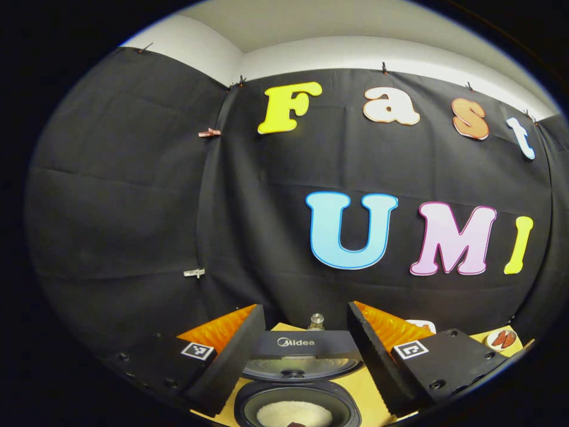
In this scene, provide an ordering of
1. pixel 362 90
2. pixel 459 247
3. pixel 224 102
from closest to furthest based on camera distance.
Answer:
1. pixel 459 247
2. pixel 362 90
3. pixel 224 102

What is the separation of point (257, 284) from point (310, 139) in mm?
723

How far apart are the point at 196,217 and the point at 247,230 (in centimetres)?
26.3

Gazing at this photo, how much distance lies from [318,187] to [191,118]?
0.715 meters

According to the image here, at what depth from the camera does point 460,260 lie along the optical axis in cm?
43.7

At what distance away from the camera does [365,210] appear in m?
0.615

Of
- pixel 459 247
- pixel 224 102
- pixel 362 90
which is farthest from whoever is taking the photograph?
pixel 224 102

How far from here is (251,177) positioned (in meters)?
0.795

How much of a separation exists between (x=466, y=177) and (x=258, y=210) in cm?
83.0

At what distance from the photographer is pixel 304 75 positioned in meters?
0.726

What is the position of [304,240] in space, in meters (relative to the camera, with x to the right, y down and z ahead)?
(0.076, 0.115, 0.701)

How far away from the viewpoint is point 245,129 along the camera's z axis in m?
0.842

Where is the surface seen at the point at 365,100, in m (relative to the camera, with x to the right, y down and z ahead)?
(0.321, -0.547, 0.610)

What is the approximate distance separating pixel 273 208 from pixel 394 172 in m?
0.490

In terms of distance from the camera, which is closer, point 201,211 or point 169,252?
point 169,252

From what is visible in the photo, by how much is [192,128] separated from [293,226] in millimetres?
708

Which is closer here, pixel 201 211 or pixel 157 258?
pixel 157 258

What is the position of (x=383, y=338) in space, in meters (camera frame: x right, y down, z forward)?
(0.051, 0.078, 0.071)

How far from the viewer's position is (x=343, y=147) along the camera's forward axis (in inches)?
25.63

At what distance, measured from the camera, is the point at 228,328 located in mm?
96

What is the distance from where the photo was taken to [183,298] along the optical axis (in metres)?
0.697

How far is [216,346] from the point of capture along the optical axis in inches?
2.89

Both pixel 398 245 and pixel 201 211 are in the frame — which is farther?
pixel 201 211
